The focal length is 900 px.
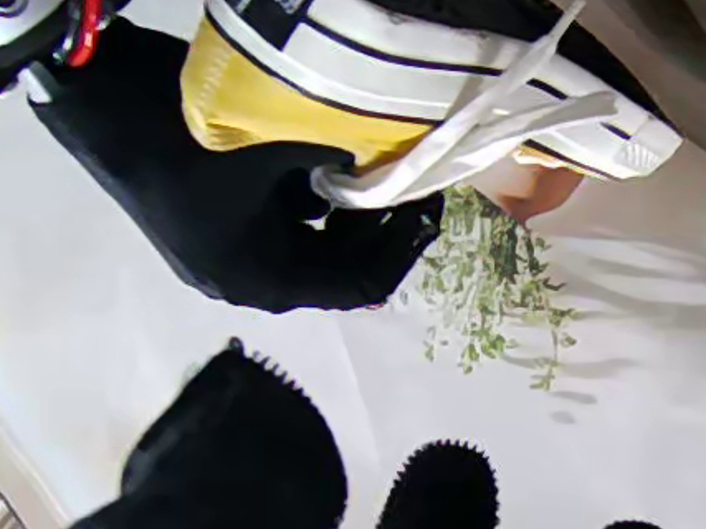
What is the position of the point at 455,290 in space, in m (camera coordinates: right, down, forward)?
(0.071, 0.018, 0.630)

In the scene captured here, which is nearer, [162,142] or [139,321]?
[162,142]

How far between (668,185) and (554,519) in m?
0.22

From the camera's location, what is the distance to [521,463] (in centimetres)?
57.6

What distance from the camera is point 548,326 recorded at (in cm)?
58.3

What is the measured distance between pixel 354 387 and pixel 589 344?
182mm

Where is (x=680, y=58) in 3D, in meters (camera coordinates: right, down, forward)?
(0.163, -0.103, 0.451)

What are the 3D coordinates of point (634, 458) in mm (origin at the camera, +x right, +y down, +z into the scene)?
(172, 118, 529)

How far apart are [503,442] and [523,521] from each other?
0.06 m

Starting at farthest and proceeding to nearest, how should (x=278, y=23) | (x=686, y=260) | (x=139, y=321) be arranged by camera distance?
(x=139, y=321), (x=686, y=260), (x=278, y=23)

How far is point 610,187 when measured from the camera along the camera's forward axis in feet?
1.89

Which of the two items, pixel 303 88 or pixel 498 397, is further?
pixel 498 397

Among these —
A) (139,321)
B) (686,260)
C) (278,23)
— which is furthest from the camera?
(139,321)

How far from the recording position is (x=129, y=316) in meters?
0.78

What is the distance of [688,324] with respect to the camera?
52.6 centimetres

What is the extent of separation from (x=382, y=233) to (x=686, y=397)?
0.27 m

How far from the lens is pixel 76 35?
31.1 centimetres

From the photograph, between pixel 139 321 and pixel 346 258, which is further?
pixel 139 321

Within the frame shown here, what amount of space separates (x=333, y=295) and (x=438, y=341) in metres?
0.29

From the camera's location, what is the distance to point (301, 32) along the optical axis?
0.26 metres

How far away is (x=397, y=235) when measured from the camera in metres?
0.34

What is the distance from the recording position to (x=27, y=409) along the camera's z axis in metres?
0.83

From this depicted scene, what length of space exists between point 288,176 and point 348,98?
6.2 centimetres
